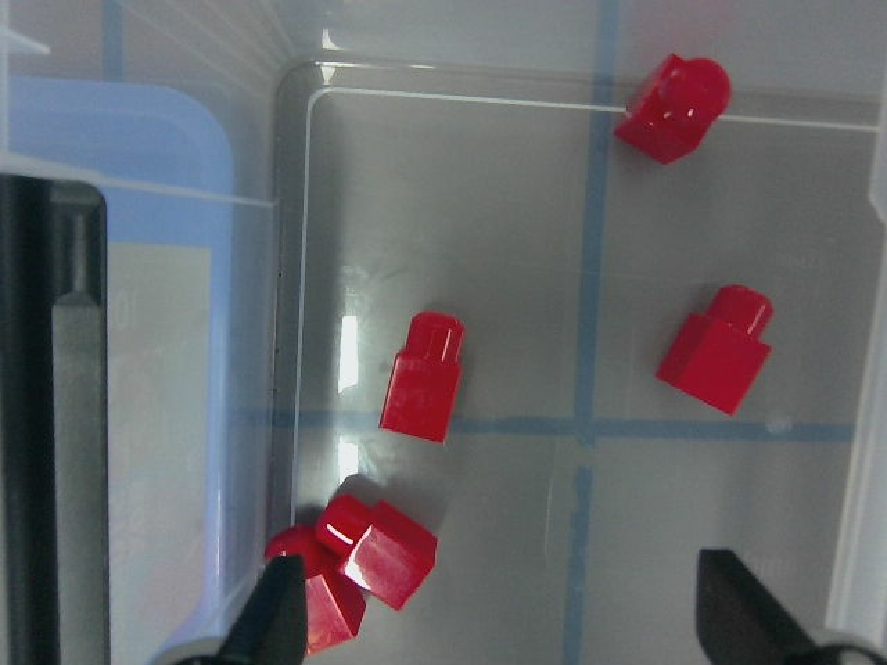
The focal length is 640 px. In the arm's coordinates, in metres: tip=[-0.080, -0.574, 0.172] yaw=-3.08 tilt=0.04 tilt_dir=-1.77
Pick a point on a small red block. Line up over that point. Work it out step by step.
Small red block: at (426, 373)
Spot straight below the gripper: (470, 420)
Gap right in the picture ≈ -0.021 m
Gap up in the picture ≈ 0.029 m
Picture right, in the arm's axes = (cos(yaw), sin(yaw)) = (cos(-3.08), sin(-3.08)) = (-0.998, -0.062)
Picture up, in the arm's axes = (-sin(yaw), cos(yaw)) = (0.062, -0.998)
Move = gap right × picture right + gap up × picture up = -0.021 × (-0.998, -0.062) + 0.029 × (0.062, -0.998) = (0.023, -0.028) m
Goal = tip + move = (-0.080, -0.574) + (0.023, -0.028) = (-0.057, -0.602) m
Distance to move = √(0.023² + (-0.028)²) = 0.036 m
Lined up to begin with (within 0.02 m)? 0.036 ≥ 0.02, so no
